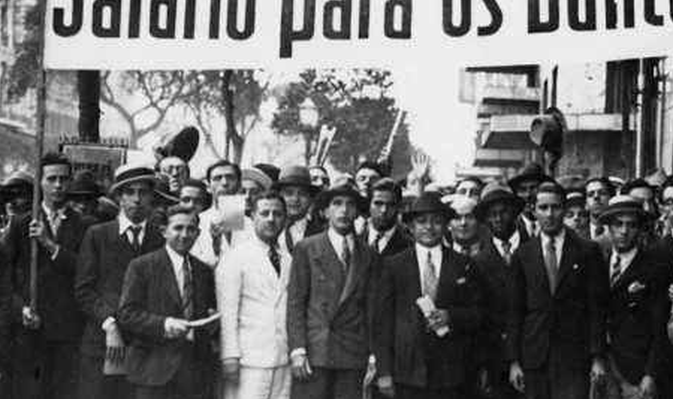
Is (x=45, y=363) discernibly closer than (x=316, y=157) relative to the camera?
Yes

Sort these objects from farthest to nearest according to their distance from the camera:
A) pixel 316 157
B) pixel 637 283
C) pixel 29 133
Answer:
pixel 29 133 > pixel 316 157 > pixel 637 283

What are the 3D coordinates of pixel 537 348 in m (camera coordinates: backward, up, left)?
(-7.19, -0.94, -1.26)

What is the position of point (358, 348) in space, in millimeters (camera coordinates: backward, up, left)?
(-7523, -973, -141)

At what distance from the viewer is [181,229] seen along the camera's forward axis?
7.33 m

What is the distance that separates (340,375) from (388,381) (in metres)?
0.33

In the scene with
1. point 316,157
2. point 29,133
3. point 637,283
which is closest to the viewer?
point 637,283

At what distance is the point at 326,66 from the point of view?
7.39 m

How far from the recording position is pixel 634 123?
59.9 feet

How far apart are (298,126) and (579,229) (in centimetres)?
2057

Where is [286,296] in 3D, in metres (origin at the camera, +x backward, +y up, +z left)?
(-7.67, -0.64, 0.33)

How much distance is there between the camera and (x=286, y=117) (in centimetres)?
3499

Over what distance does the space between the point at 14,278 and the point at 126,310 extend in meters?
0.93

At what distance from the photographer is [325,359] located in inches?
294

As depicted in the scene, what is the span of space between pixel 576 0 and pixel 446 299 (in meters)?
2.06

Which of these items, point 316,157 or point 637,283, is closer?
point 637,283

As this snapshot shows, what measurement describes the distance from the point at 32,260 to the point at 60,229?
0.52 metres

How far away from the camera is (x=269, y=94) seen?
189 feet

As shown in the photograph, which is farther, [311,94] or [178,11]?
[311,94]

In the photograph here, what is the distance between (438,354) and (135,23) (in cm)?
289

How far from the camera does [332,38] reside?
24.5 feet

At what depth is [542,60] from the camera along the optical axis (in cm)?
731

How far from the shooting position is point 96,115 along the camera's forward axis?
1536 centimetres
